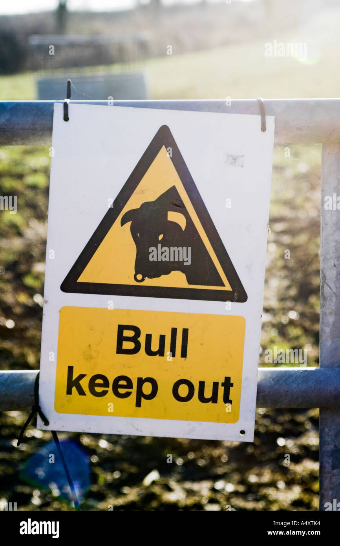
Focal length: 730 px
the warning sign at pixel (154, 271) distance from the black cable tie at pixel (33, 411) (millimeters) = 171
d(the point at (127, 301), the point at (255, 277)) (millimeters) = 120
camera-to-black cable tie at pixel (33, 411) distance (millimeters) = 676
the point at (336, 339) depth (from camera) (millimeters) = 691
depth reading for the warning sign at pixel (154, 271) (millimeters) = 674
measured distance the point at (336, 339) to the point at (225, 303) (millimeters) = 112
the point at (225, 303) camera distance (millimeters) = 676
